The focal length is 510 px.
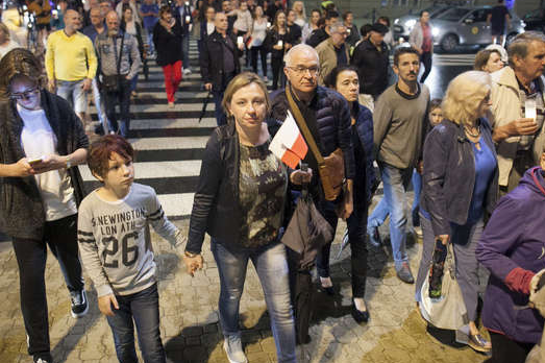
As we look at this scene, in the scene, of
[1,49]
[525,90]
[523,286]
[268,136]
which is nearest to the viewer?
[523,286]

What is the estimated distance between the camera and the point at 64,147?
3.45 metres

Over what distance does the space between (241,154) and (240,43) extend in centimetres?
614

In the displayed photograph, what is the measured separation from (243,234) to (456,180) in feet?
5.07

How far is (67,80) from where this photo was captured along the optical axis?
734 centimetres

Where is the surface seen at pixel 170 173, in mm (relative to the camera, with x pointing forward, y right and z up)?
(7344, -1470, 114)

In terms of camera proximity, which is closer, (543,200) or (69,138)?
(543,200)

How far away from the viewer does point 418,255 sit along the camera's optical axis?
5207mm

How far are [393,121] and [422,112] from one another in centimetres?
26

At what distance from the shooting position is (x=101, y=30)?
27.7ft

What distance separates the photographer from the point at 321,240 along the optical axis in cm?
324

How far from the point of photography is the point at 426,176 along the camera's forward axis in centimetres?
368

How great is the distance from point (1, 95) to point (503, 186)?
3939 millimetres

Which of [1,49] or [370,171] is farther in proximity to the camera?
[1,49]

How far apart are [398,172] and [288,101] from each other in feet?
5.16

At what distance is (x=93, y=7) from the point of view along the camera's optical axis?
8.43 m

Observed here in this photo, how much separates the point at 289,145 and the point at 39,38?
51.5ft

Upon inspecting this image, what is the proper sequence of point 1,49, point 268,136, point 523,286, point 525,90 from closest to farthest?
point 523,286
point 268,136
point 525,90
point 1,49

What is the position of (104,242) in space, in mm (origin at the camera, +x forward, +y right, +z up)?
(2939, -965, -350)

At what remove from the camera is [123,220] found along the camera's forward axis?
2.95 m

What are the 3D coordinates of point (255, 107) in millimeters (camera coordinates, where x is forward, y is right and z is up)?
(2949, -96, 426)

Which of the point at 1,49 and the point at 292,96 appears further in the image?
the point at 1,49

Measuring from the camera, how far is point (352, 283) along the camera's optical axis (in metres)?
4.18
